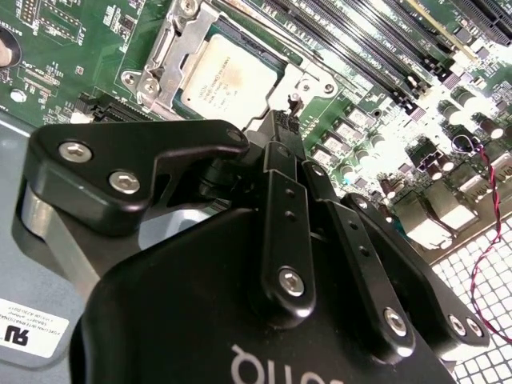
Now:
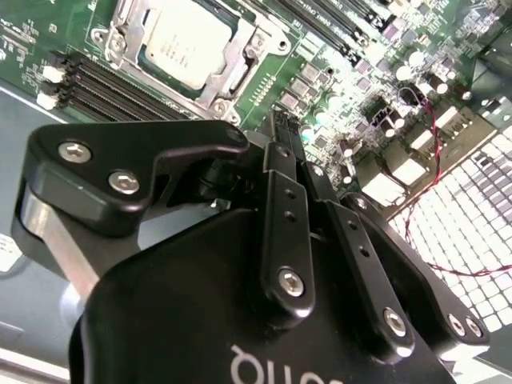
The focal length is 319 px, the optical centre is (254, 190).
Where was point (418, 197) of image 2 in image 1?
[466, 242]
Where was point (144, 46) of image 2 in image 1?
[180, 90]
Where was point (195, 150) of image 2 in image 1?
on the gripper
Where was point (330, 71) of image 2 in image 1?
[377, 114]
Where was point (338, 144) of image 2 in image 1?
[378, 184]
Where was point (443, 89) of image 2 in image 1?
[498, 133]
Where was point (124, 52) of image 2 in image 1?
[158, 96]
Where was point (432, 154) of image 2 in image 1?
[480, 197]
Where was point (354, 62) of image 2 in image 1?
[408, 108]
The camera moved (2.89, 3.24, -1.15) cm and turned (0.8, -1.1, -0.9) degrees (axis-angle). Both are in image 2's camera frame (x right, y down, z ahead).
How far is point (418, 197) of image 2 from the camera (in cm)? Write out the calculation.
Same point in image 1: (466, 242)
Lens distortion: small
With the camera's turn undone = (466, 242) rotated by (-0.8, 1.1, 0.9) degrees = (475, 251)
Parallax in x = 475 - 418 = 57 px
Pixels from centre = 475 - 254 = 221 px
Depth = (focal length * move right - pixels from centre * move ahead) / parallax = (319 * 2.89 - 221 * (-1.15)) / 57 = (921.91 - (-254.15)) / 57 = 1176.06 / 57 = 20.6 cm
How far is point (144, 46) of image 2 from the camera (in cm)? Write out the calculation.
Same point in image 1: (180, 90)
Lens distortion: small
With the camera's turn undone = (180, 90) rotated by (-0.8, 1.1, 0.9) degrees = (188, 94)
Parallax in y = 94 - 46 = 48 px
Pixels from centre = 94 - 190 = -96 px
Depth = (focal length * move down - pixels from centre * move ahead) / parallax = (319 * 3.24 - (-96) * (-1.15)) / 48 = (1033.56 - 110.4) / 48 = 923.16 / 48 = 19.2 cm
